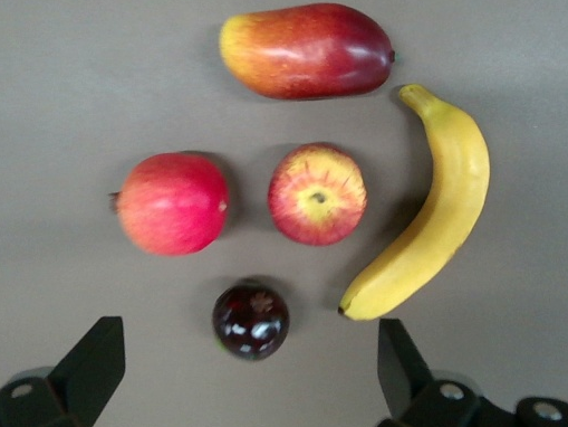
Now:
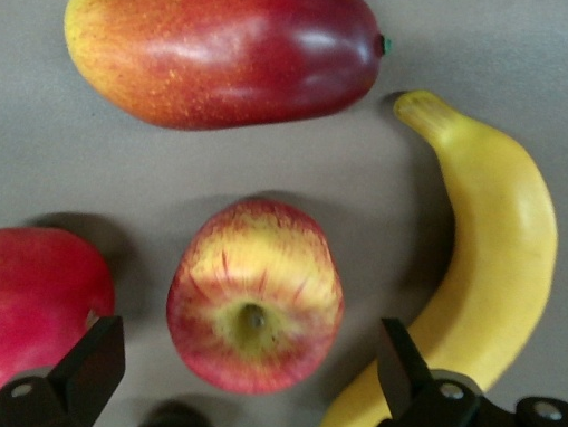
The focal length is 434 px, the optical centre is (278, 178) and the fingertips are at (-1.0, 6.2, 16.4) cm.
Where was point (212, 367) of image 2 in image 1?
[295, 225]
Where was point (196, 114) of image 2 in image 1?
[293, 88]
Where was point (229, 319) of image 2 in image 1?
[306, 199]
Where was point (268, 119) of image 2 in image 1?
[331, 93]
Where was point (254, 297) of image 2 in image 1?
[321, 185]
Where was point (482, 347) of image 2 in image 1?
[445, 232]
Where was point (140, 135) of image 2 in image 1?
[248, 104]
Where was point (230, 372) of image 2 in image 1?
[304, 229]
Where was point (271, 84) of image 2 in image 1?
[335, 73]
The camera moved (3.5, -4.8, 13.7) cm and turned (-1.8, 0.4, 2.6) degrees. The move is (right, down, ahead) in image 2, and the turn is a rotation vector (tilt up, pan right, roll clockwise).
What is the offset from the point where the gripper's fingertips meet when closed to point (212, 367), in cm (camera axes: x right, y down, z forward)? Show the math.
Match in image 1: (295, 225)
Lens distortion: small
Corrected for the turn = (295, 225) rotated by (1.8, -0.4, -2.6) degrees = (294, 210)
Parallax in y = 210 - 367 = -157 px
Pixels from centre = 210 - 178 = 32 px
Depth = (focal length * move down - pixels from centre * move ahead) / parallax = (434 * (-4.8) - 32 * 13.7) / (-157) = (-2083.2 - 438.4) / (-157) = -2521.6 / (-157) = 16.1 cm
Right of the camera = (x - centre x) * depth / focal length = (212 - 278) * 16.1 / 434 = -2.4 cm
Down from the camera = (y - centre y) * depth / focal length = (367 - 178) * 16.1 / 434 = 7.0 cm
From the fingertips = (right, down, depth) - fingertips = (-2.4, 7.0, 16.1) - (-1.0, 6.2, 16.4) = (-1.4, 0.8, -0.3) cm
Would closing now pinch that exact spot? yes
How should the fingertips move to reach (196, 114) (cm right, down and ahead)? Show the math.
Match in image 1: (293, 88)
Lens distortion: small
Corrected for the turn = (293, 88) rotated by (1.8, -0.4, -2.6) degrees = (286, 73)
Parallax in x = 286 - 196 = 90 px
Pixels from centre = 286 - 278 = 8 px
Depth = (focal length * move right - pixels from centre * move ahead) / parallax = (434 * 3.5 - 8 * 13.7) / 90 = (1519 - 109.6) / 90 = 1409.4 / 90 = 15.7 cm
Right of the camera = (x - centre x) * depth / focal length = (196 - 278) * 15.7 / 434 = -3.0 cm
Down from the camera = (y - centre y) * depth / focal length = (114 - 178) * 15.7 / 434 = -2.3 cm
From the fingertips = (right, down, depth) - fingertips = (-3.0, -2.3, 15.7) - (-1.0, 6.2, 16.4) = (-2.0, -8.5, -0.7) cm
Would closing now pinch that exact spot? no
